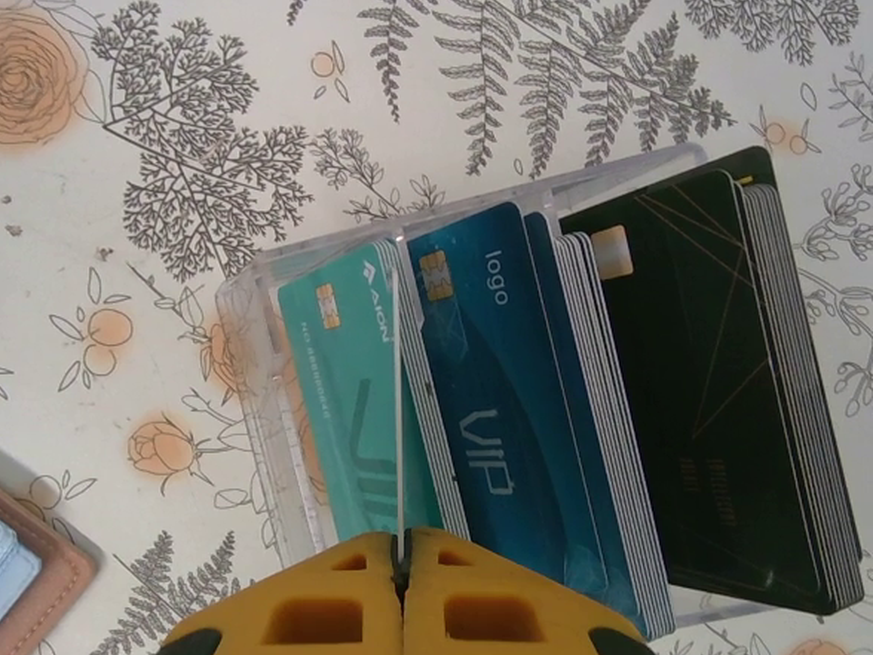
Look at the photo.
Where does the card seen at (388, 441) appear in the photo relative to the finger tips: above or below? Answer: above
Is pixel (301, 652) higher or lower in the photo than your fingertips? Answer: lower
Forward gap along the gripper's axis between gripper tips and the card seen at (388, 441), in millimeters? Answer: 43
